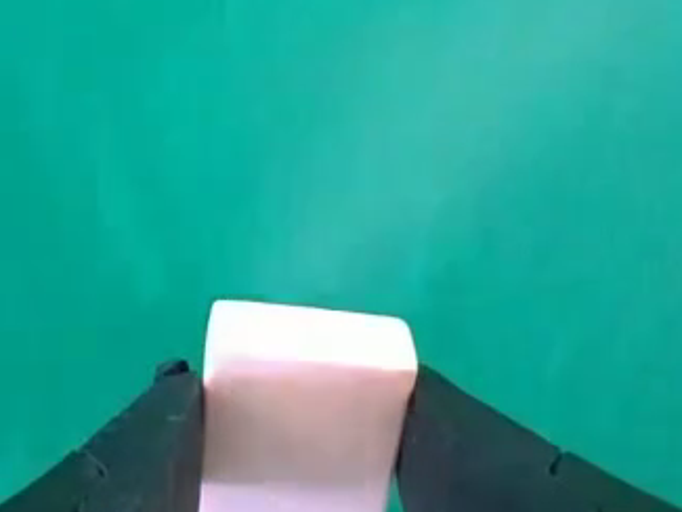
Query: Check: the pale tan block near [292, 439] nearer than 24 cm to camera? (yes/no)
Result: yes
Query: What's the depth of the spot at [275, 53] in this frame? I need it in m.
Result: 0.175
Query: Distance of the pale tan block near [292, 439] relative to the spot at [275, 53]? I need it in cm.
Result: 11.0
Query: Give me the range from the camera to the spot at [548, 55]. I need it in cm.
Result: 19.4
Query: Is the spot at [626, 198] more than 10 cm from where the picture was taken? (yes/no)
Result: yes
